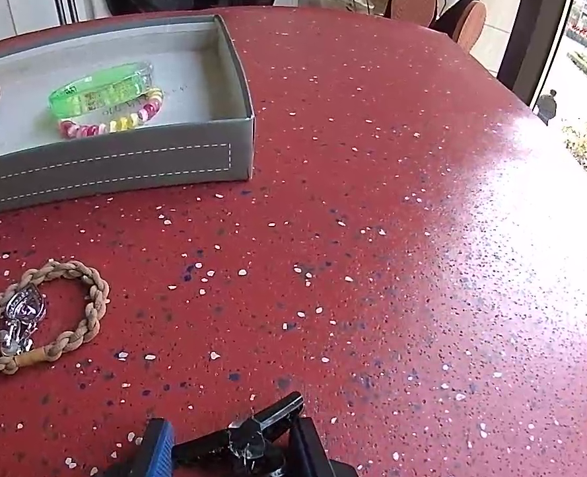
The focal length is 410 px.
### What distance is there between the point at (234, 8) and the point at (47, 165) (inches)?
16.0 inches.

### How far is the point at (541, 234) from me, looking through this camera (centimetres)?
21.7 centimetres.

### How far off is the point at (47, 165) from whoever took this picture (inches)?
6.6 inches.

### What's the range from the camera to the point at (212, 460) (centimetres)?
11.0 centimetres.

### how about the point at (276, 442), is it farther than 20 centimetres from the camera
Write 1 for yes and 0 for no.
0

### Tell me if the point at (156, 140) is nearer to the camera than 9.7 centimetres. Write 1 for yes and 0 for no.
0

